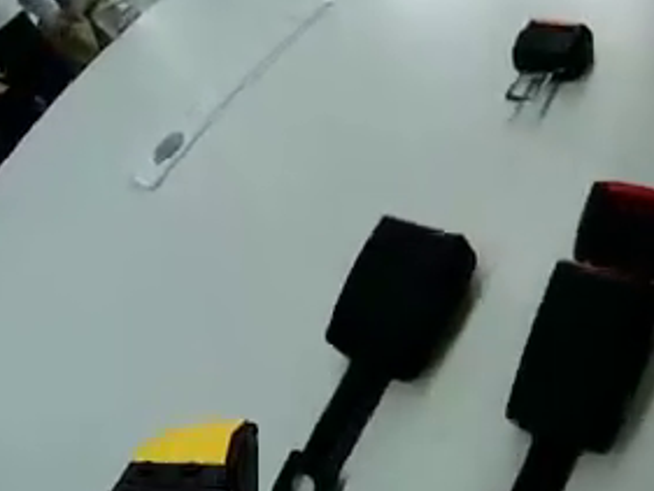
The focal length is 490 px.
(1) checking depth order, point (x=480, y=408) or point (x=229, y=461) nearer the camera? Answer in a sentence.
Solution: Comparing point (x=480, y=408) with point (x=229, y=461), the nearer to the camera is point (x=229, y=461).
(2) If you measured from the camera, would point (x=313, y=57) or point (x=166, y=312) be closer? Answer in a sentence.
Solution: Between point (x=313, y=57) and point (x=166, y=312), the lens is nearest to point (x=166, y=312).
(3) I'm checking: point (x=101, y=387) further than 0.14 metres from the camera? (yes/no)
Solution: Yes
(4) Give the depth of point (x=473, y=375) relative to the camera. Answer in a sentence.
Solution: From where the picture was taken, point (x=473, y=375) is about 0.215 metres away.
